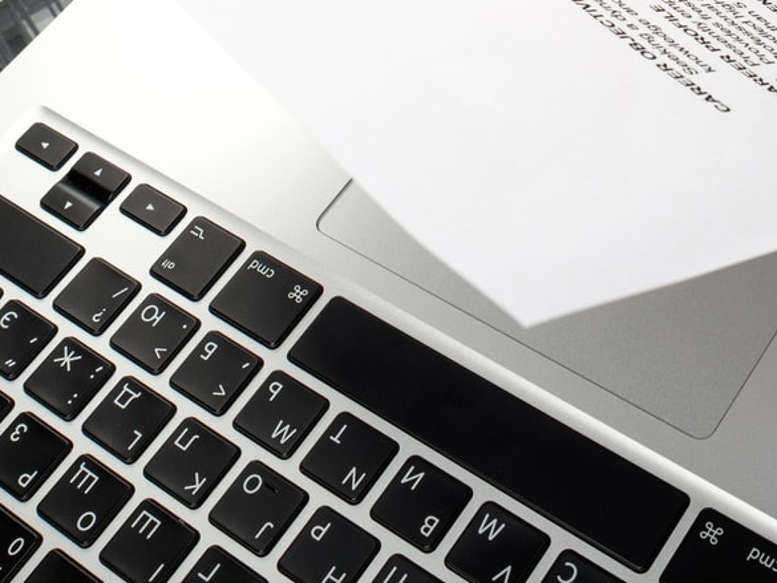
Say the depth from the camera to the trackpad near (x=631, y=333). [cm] 36.9 centimeters
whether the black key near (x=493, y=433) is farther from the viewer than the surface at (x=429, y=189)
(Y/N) Y
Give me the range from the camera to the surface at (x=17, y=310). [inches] 14.1 inches
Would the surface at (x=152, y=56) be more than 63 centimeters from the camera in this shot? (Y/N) N
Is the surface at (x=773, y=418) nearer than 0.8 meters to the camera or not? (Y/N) Y
